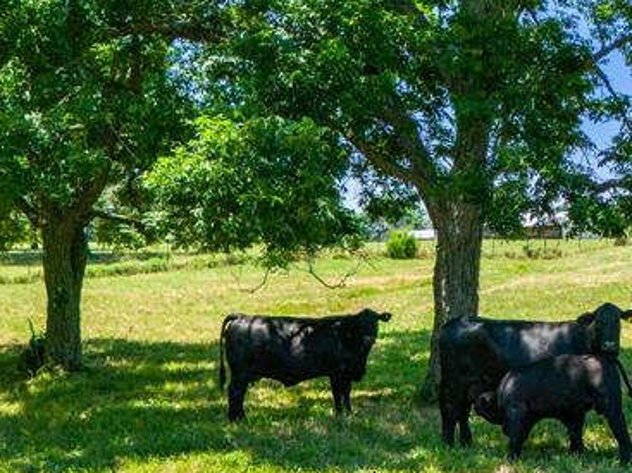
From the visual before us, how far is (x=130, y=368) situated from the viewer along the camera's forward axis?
730 inches

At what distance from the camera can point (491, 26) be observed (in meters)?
11.6

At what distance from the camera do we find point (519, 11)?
490 inches

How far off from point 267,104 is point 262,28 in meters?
1.20

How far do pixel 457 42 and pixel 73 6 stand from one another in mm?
5287

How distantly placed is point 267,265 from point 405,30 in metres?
4.14

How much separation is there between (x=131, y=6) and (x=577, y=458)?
914cm

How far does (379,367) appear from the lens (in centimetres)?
1749

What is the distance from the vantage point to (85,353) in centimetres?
2108

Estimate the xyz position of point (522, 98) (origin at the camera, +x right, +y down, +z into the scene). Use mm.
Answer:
(2612, -1758, 11572)

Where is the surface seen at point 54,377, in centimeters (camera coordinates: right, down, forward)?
(-452, 256, 1774)

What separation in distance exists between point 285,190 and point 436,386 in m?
4.20

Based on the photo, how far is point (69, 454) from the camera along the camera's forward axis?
11.2 meters

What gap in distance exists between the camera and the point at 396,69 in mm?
12364

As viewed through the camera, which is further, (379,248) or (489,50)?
(379,248)

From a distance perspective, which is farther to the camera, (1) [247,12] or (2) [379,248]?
(2) [379,248]

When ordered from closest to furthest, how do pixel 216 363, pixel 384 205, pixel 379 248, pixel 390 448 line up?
pixel 390 448
pixel 384 205
pixel 216 363
pixel 379 248

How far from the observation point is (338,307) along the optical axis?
102ft

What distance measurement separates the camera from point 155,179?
10.7m

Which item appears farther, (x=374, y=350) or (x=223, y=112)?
(x=374, y=350)

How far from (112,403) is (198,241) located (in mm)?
3052

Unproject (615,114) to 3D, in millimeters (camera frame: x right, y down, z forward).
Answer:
(4203, -1754, 12617)

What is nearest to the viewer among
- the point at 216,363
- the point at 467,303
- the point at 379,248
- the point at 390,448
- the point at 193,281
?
the point at 390,448
